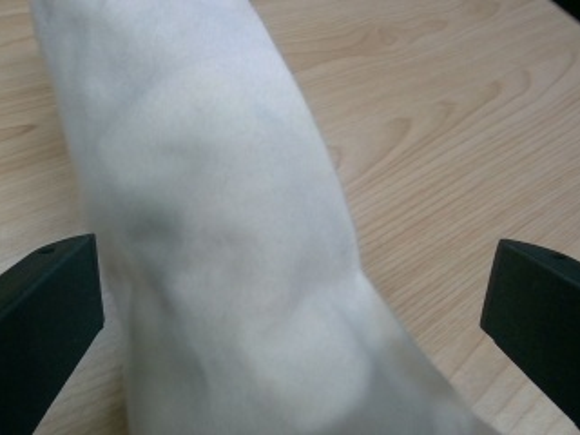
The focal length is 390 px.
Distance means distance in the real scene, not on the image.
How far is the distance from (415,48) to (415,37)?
0.038 ft

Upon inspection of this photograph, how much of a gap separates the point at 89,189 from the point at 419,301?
0.126m

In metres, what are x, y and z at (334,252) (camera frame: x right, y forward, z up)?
(0.010, 0.089, -0.008)

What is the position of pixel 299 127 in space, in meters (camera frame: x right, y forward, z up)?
(0.002, 0.094, 0.021)

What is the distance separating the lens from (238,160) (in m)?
0.083

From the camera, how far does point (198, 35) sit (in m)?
0.093

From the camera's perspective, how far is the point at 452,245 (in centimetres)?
17.6

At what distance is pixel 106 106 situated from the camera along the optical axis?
0.092m

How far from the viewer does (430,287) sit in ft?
0.533

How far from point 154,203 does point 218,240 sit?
0.017 m

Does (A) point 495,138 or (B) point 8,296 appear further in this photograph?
(A) point 495,138

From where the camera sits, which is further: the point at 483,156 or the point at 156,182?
the point at 483,156

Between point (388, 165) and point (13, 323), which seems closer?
point (13, 323)

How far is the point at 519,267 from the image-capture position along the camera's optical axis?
0.085m

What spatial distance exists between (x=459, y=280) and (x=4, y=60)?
21.3 centimetres

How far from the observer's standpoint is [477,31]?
0.907 ft

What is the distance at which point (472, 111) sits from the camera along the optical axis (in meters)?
0.229

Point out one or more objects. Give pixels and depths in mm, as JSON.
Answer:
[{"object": "rolled white cloth", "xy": [231, 236], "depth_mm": 78}]
